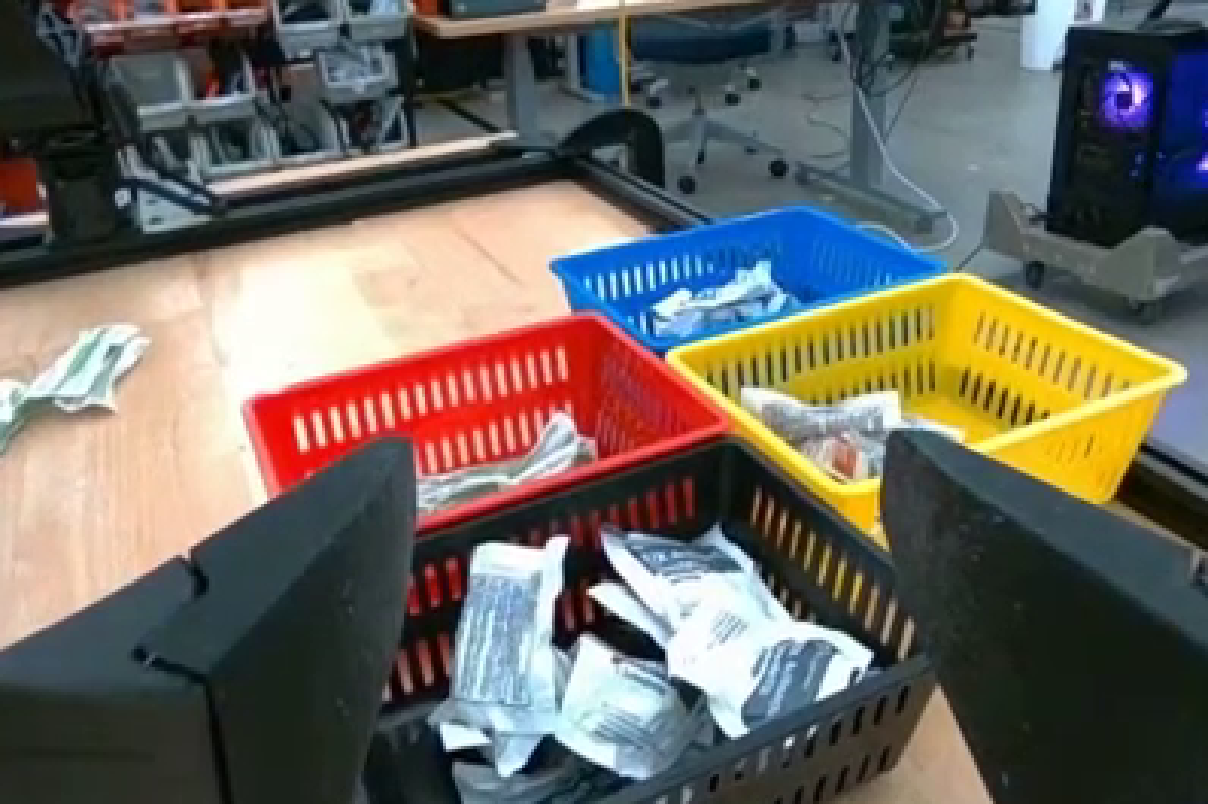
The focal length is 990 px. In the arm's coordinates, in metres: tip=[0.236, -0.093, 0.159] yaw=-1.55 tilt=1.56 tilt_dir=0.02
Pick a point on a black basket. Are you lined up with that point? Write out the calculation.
Black basket: pixel (745, 784)
Spot straight below the gripper: below the picture
Error right in the picture: about 0.026 m
Error up in the picture: about 0.084 m
Picture right, in the arm's axes = (cos(yaw), sin(yaw)) = (cos(-1.55), sin(-1.55)) = (0.021, -1.000)
Picture up, in the arm's axes = (-sin(yaw), cos(yaw)) = (1.000, 0.021)
Move = error right * picture right + error up * picture up = 0.026 * (0.021, -1.000) + 0.084 * (1.000, 0.021) = (0.085, -0.024) m
Goal = tip + move = (0.236, -0.093) + (0.085, -0.024) = (0.321, -0.117) m
Length of the move = sqrt(0.085^2 + (-0.024)^2) = 0.088 m
Lined up (within 0.02 m)? 0.088 >= 0.02, so no
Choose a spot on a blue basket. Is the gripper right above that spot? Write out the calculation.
Blue basket: pixel (833, 262)
Spot straight below the gripper: below the picture
Error right in the picture: about 0.126 m
Error up in the picture: about 0.381 m
Picture right, in the arm's axes = (cos(yaw), sin(yaw)) = (cos(-1.55), sin(-1.55)) = (0.021, -1.000)
Picture up, in the arm's axes = (-sin(yaw), cos(yaw)) = (1.000, 0.021)
Move = error right * picture right + error up * picture up = 0.126 * (0.021, -1.000) + 0.381 * (1.000, 0.021) = (0.384, -0.118) m
Goal = tip + move = (0.236, -0.093) + (0.384, -0.118) = (0.620, -0.211) m
Length of the move = sqrt(0.384^2 + (-0.118)^2) = 0.402 m
Lined up (within 0.02 m)? 0.402 >= 0.02, so no
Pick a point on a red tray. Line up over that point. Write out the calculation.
Red tray: pixel (468, 398)
Spot straight below the gripper: below the picture
Error right in the picture: about -0.053 m
Error up in the picture: about 0.273 m
Picture right, in the arm's axes = (cos(yaw), sin(yaw)) = (cos(-1.55), sin(-1.55)) = (0.021, -1.000)
Picture up, in the arm's axes = (-sin(yaw), cos(yaw)) = (1.000, 0.021)
Move = error right * picture right + error up * picture up = -0.053 * (0.021, -1.000) + 0.273 * (1.000, 0.021) = (0.272, 0.059) m
Goal = tip + move = (0.236, -0.093) + (0.272, 0.059) = (0.508, -0.034) m
Length of the move = sqrt(0.272^2 + 0.059^2) = 0.278 m
Already lined up (within 0.02 m)? 0.278 >= 0.02, so no
